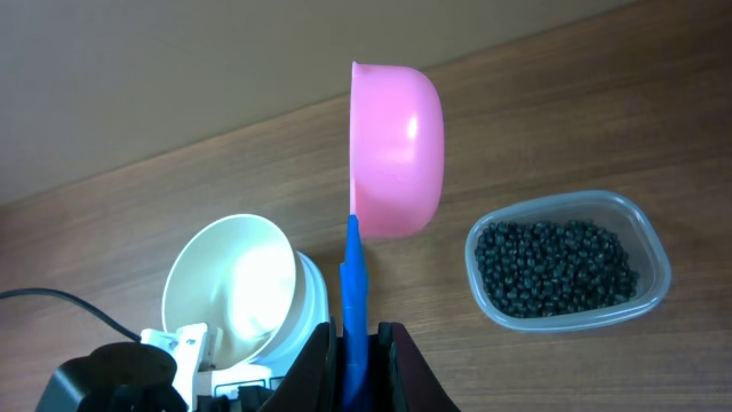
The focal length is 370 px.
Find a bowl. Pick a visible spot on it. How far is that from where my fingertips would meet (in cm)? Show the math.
Where the fingertips would meet: at (361, 341), depth ≈ 9.5 cm
Bowl: at (603, 206), depth ≈ 35.2 cm
Ahead = object depth - fingertip depth = 35.2 - 9.5 = 25.7 cm
Right of the fingertips ≈ 23.1 cm
Down from the fingertips ≈ -3.4 cm
Straight-line distance = sqrt(ahead^2 + right^2 + down^2) = sqrt(25.7^2 + 23.1^2 + (-3.4)^2) = 34.7 cm
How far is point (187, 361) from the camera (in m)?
0.336
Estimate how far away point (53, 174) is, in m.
0.720
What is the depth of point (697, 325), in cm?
33.9
